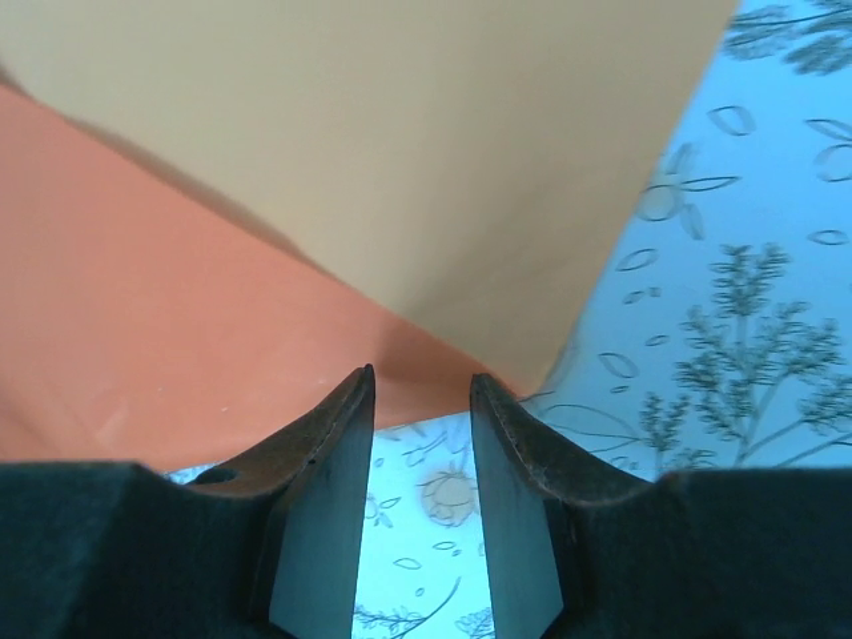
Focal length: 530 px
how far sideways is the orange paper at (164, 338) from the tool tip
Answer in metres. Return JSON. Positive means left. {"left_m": 0.091}
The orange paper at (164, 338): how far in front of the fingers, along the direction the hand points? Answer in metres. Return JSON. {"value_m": 0.030}
